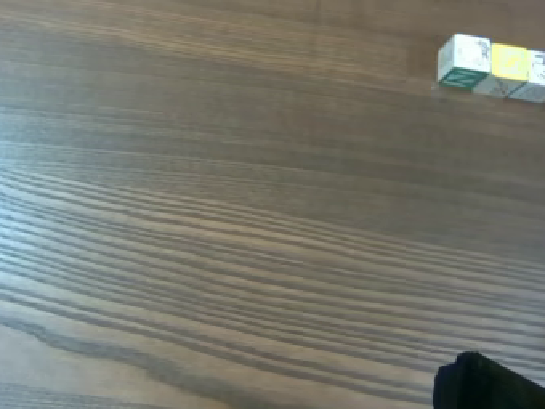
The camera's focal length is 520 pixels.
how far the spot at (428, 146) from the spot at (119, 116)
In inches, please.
About 9.8 inches.
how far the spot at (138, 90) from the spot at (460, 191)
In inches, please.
About 10.6 inches.
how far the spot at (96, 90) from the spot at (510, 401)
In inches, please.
About 15.1 inches.
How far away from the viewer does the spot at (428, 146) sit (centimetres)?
Roughly 44.0 centimetres from the viewpoint.
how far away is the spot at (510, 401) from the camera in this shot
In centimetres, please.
8.5 centimetres, roughly.
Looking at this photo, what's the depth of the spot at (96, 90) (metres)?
Depth: 0.401 metres.
